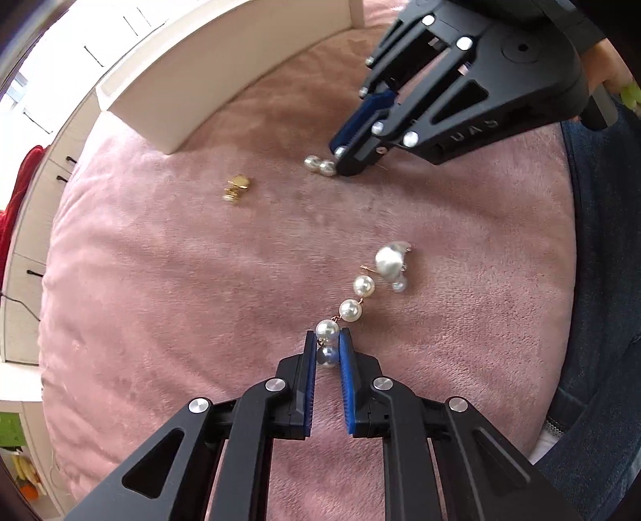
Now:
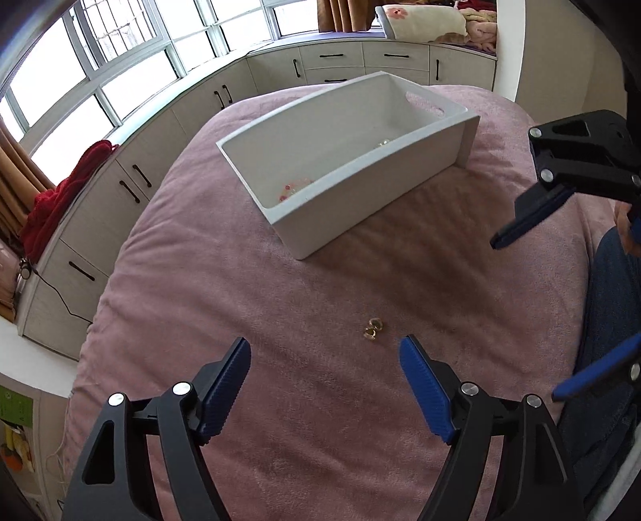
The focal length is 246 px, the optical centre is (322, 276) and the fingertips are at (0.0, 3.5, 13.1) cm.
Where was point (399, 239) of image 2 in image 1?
[275, 96]
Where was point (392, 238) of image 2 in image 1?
[267, 97]
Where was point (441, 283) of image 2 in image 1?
[326, 119]
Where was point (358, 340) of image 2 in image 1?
[219, 209]
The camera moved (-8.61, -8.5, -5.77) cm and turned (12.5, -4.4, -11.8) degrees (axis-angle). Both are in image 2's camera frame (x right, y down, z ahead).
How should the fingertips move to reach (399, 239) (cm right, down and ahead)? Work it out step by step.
Same point in image 1: (275, 96)
Lens distortion: too large to triangulate
Depth: about 26.8 cm
Right of the camera: about 8.7 cm
Down from the camera: about -4.2 cm
From the fingertips = (right, down, depth) - fingertips = (8.7, -4.2, 26.8) - (0.0, 3.5, 13.1) = (8.7, -7.7, 13.7) cm
Would closing now pinch that exact spot? no
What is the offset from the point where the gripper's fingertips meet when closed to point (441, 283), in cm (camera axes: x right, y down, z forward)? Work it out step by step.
Same point in image 1: (326, 119)
Lens distortion: too large to triangulate
Depth: about 23.7 cm
Right of the camera: about 12.5 cm
Down from the camera: about 0.7 cm
From the fingertips = (right, down, depth) - fingertips = (12.5, 0.7, 23.7) - (0.0, 3.5, 13.1) = (12.5, -2.8, 10.6) cm
Would closing now pinch that exact spot? no
